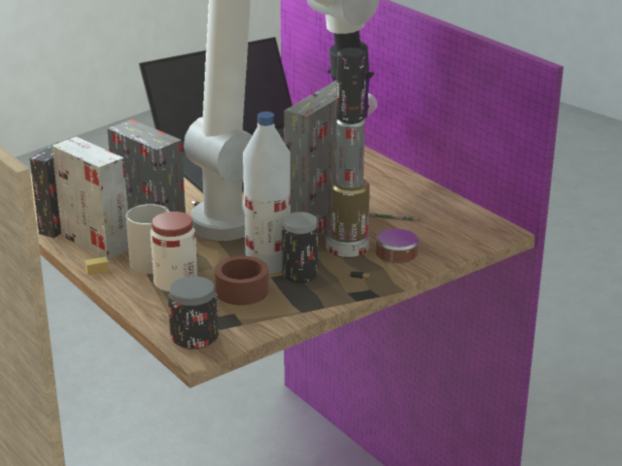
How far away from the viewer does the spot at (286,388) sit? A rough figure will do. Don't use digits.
Three hundred forty-nine centimetres

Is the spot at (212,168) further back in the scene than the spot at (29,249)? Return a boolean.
True

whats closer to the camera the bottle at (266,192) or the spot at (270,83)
The bottle at (266,192)

